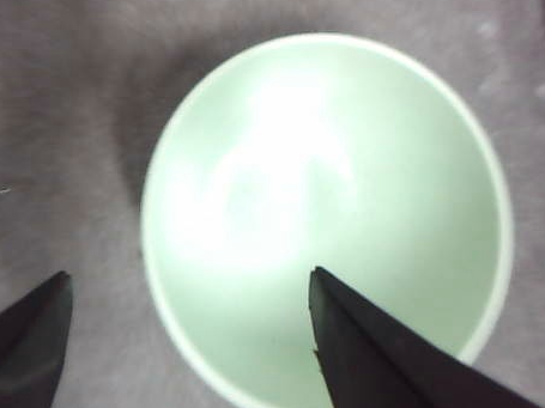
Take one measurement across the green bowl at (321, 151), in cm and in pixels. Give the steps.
Actual size ~ 14.2 cm
Opposite edges: (159, 309), (487, 138)
Size in pixels = sqrt((487 - 159)**2 + (309 - 138)**2) = 370 px
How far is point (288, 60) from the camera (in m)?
0.21
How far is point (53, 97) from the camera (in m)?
0.24
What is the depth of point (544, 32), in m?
0.28
